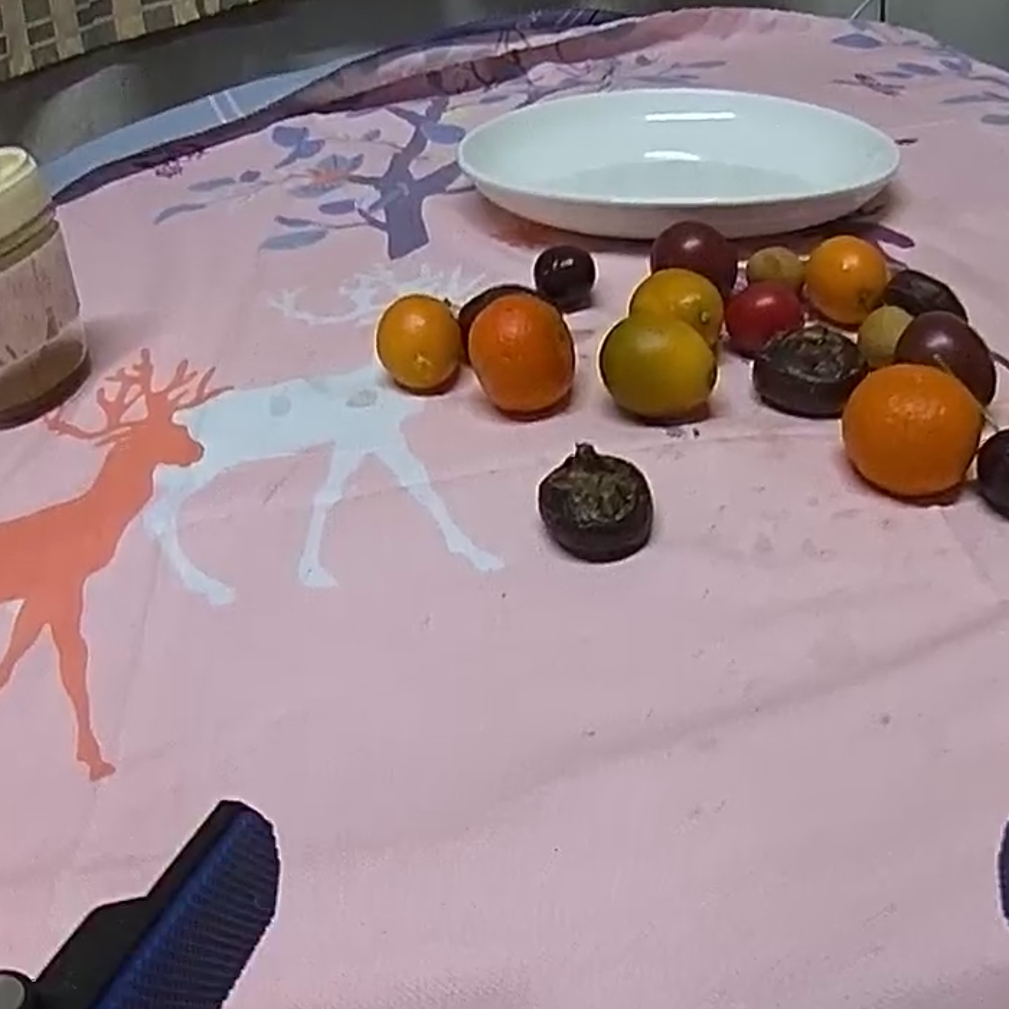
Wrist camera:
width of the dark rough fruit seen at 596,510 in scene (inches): 1.4
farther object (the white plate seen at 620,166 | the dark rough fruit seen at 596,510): white plate
